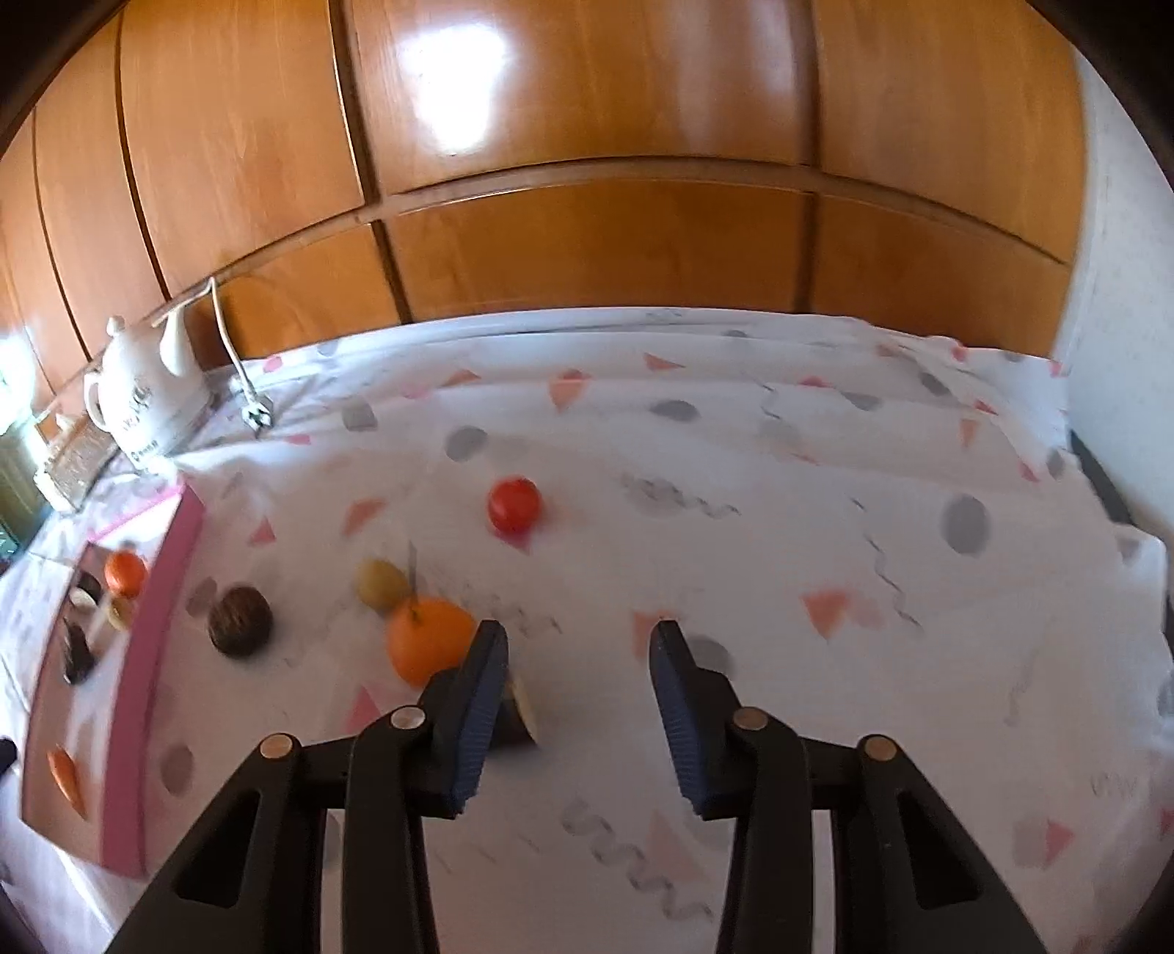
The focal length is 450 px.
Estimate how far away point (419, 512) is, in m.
0.259
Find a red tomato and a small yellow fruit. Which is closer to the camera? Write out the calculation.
Red tomato: pixel (515, 501), depth ≈ 23.3 cm
Small yellow fruit: pixel (381, 584), depth ≈ 20.4 cm
Compare the depths: 20.4 < 23.3
Answer: small yellow fruit
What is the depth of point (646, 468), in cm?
26.4
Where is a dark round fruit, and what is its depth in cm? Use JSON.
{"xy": [242, 617], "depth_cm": 18.8}
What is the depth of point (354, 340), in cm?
40.2
